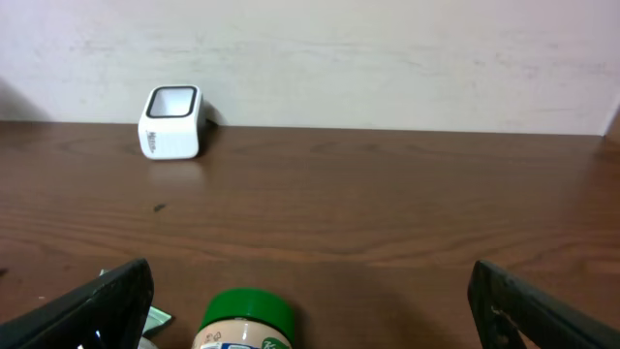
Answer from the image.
* **the green screw lid offset left or right of the gripper:** 39 mm left.
* **fingers-to-green screw lid vertical offset, gripper frame:** 92 mm down.
* **gripper approach offset of the green screw lid:** 79 mm.
